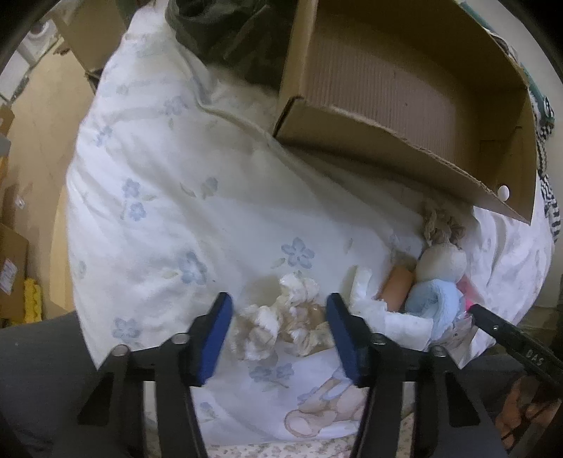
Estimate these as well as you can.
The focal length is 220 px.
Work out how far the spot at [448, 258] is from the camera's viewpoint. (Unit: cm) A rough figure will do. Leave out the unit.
12
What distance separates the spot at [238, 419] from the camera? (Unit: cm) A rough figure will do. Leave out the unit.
13
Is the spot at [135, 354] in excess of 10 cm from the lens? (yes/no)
No
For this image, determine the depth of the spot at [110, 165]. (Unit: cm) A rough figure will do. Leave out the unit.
13
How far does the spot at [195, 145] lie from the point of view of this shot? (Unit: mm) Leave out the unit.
138
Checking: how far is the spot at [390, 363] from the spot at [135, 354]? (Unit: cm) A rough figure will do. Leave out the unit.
10
